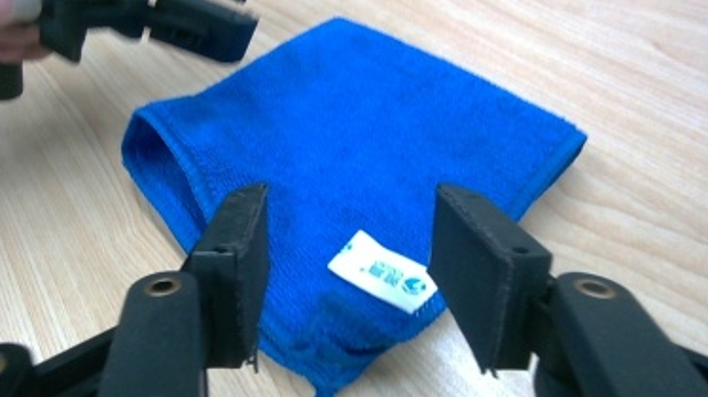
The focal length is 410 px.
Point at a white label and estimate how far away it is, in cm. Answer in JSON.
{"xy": [383, 284], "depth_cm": 13.9}
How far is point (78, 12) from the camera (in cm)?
13.8
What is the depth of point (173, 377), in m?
0.049
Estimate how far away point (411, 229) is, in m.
0.153
